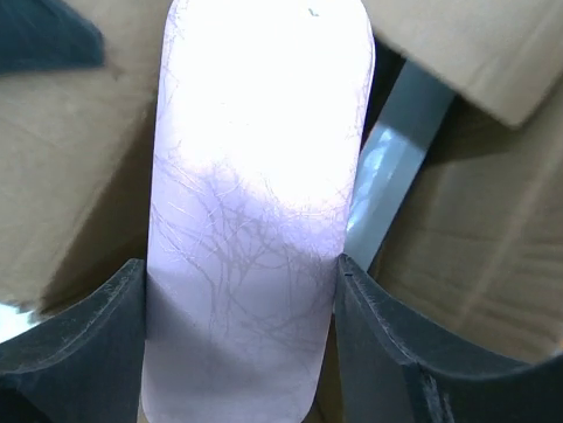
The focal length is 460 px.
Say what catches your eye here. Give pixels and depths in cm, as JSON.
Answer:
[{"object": "pale pink oblong case", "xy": [255, 193], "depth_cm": 12.7}]

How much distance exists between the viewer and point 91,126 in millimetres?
177

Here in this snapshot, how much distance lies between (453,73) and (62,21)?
0.16 metres

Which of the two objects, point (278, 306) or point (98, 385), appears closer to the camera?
point (98, 385)

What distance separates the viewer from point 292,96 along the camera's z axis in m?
0.12

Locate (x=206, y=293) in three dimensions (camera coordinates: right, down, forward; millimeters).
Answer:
(-22, 24, 133)

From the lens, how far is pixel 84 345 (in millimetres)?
81

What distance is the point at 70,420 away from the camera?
75 millimetres

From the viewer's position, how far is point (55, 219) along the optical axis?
186 mm

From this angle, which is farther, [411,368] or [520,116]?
[520,116]

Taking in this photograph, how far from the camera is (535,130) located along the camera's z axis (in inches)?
8.45

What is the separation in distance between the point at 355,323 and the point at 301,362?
49 mm

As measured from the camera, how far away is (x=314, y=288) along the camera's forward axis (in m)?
0.14

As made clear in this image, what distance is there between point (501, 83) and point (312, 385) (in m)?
0.15

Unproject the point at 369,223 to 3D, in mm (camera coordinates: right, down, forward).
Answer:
(58, 8, 304)

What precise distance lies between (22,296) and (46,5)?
11.6 centimetres

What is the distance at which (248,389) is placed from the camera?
0.14m

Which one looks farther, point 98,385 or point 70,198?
point 70,198
